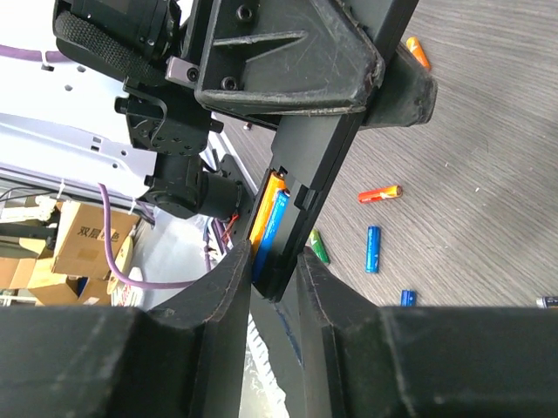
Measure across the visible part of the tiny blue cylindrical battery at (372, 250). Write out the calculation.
Real size: about 4.2 cm
Opposite edges: (371, 272), (374, 225)
Apparent size = sqrt((374 - 371)^2 + (272 - 225)^2) = 47 px
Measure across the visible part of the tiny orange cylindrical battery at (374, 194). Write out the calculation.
Real size: about 4.4 cm
Opposite edges: (357, 198), (401, 190)
Apparent size = sqrt((401 - 357)^2 + (198 - 190)^2) = 45 px
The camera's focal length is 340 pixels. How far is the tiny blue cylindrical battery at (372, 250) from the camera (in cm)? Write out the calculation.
Distance = focal length * real size / apparent size = 340 * 4.2 / 47 = 30.4 cm
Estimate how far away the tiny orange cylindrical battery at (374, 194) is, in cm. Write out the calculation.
Distance = focal length * real size / apparent size = 340 * 4.4 / 45 = 33.2 cm
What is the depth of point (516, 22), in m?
0.264
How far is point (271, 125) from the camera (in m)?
0.168
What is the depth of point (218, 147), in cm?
62.6
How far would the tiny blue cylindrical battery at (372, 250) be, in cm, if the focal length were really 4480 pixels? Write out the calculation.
Distance = focal length * real size / apparent size = 4480 * 4.2 / 47 = 400.3 cm
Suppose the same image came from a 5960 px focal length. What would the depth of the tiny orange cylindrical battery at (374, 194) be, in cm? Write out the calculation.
Distance = focal length * real size / apparent size = 5960 * 4.4 / 45 = 582.8 cm
